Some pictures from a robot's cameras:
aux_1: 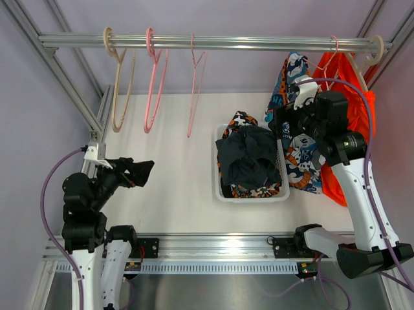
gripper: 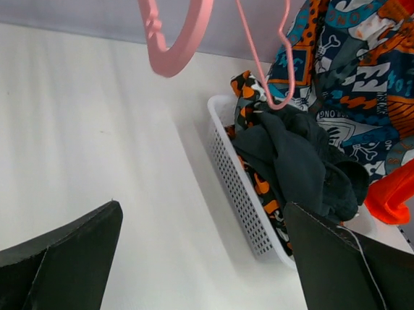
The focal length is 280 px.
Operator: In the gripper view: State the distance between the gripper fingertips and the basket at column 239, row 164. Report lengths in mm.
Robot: 305 mm
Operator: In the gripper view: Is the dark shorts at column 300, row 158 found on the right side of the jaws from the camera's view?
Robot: yes
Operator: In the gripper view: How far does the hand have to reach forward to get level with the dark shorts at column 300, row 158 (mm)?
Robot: 192 mm
